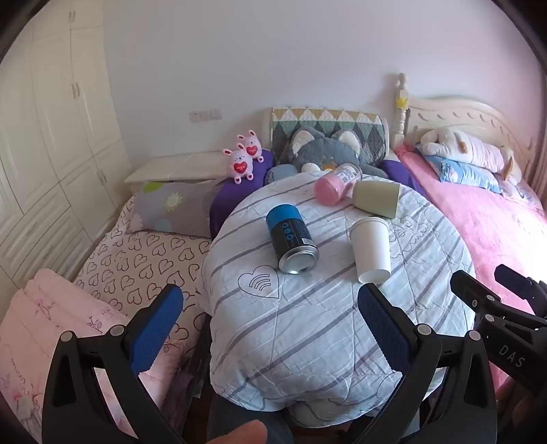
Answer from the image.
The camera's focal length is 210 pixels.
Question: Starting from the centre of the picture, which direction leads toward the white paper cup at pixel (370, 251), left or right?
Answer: right

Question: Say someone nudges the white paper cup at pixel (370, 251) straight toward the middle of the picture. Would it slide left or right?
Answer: left

